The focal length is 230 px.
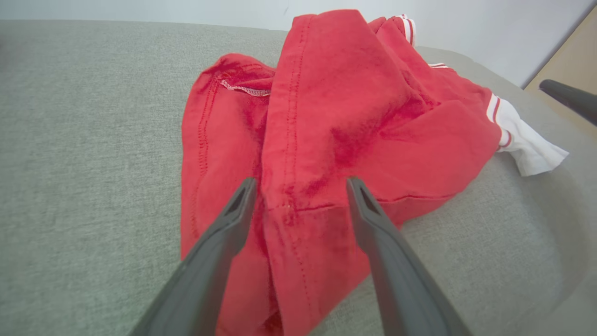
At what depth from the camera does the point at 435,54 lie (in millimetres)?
480

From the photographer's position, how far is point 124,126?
0.15 m

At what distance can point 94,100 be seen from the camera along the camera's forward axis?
16.5 centimetres

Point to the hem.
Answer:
[316, 207]

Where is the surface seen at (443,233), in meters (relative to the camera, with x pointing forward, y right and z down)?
(0.163, 0.106, 0.041)

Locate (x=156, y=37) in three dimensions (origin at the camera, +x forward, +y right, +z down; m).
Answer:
(0.256, -0.169, -0.167)

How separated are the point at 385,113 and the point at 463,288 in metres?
0.14

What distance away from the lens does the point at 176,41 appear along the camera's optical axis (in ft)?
0.84

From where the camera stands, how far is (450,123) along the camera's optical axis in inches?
8.19

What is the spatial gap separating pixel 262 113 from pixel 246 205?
111 mm

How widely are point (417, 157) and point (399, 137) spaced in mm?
24

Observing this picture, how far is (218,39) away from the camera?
11.11 inches

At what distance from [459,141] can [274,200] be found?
0.19m

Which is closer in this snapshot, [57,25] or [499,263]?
[499,263]

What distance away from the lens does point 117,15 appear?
41.0 centimetres

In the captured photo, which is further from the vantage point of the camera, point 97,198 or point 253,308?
point 97,198

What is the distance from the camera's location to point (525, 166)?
0.22m

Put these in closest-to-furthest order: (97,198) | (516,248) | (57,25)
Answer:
1. (97,198)
2. (516,248)
3. (57,25)
